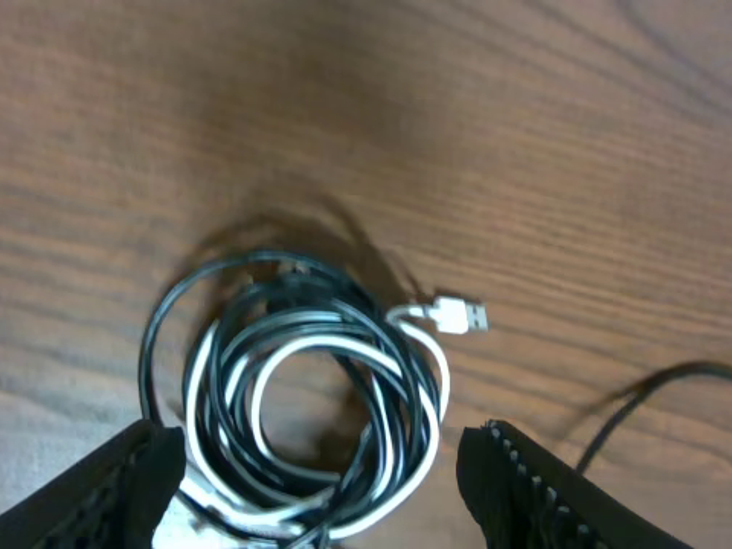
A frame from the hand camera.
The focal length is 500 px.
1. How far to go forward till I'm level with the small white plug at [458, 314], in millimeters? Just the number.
128
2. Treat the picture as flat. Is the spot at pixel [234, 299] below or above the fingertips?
above
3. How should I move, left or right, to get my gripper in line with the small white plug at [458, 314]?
right
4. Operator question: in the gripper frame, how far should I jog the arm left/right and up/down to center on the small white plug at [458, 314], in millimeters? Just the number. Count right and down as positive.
63, 45
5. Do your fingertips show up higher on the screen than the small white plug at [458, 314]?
no
